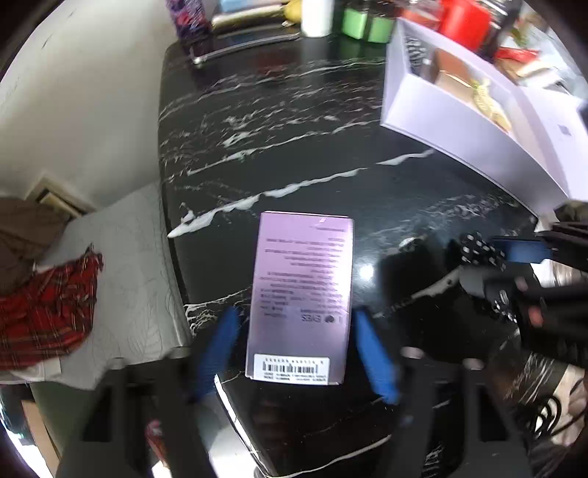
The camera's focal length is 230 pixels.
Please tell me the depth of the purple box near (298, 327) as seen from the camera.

0.105 meters, roughly.

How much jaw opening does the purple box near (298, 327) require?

That'd be about 0.048 meters.

